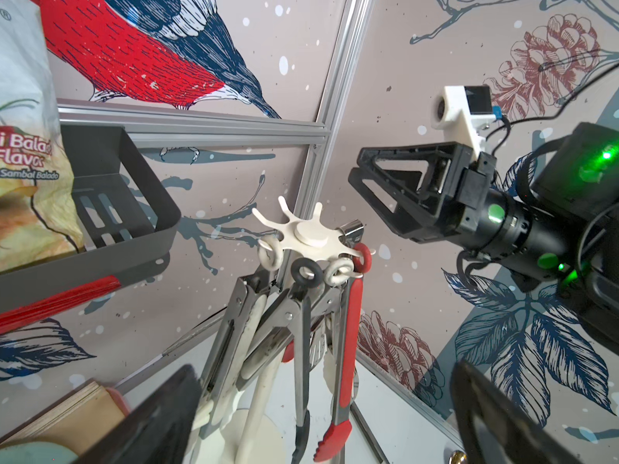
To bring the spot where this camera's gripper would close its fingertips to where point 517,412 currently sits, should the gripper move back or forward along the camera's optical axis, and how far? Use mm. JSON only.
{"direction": "back", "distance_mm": 28}

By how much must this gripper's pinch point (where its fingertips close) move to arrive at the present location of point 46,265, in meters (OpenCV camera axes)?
(-0.157, -0.030, 0.063)

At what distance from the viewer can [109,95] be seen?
0.297 meters

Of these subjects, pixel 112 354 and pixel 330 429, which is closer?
pixel 330 429

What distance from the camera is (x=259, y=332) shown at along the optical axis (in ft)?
0.654

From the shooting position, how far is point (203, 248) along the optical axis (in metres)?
0.542

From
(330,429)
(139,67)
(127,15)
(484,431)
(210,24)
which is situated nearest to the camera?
(484,431)

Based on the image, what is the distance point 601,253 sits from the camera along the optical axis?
189mm

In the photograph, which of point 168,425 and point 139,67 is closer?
point 168,425

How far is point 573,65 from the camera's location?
342 mm

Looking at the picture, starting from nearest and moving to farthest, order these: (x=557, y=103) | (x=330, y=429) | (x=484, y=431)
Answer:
(x=484, y=431) < (x=330, y=429) < (x=557, y=103)

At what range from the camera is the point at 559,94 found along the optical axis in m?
0.358

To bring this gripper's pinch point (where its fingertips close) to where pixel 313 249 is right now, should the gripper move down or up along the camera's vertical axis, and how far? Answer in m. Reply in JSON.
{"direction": "up", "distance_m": 0.037}

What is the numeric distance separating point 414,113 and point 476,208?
1.149 ft

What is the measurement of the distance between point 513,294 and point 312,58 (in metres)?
0.547

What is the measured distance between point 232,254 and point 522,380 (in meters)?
0.643

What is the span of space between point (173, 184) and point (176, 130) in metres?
0.135

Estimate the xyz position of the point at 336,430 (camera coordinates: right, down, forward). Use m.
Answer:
(0.026, 0.175, 0.248)

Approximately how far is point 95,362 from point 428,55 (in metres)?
0.738

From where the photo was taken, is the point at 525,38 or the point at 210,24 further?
the point at 525,38

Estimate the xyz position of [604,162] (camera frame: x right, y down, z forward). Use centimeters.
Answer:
(21.3, -4.7, 17.7)

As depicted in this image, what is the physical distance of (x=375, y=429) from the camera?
0.500 metres

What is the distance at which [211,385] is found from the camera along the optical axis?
210mm

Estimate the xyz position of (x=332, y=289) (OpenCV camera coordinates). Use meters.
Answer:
(0.018, 0.040, 0.196)

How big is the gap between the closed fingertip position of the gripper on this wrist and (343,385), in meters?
0.158

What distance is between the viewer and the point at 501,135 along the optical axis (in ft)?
1.342

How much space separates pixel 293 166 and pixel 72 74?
0.410m
